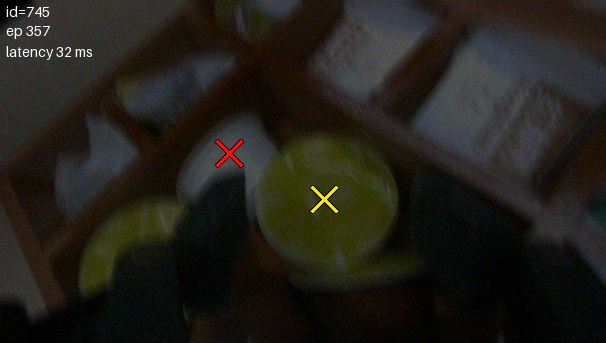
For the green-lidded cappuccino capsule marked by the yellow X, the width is 5 cm.
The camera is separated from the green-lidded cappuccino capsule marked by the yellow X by 12 cm.
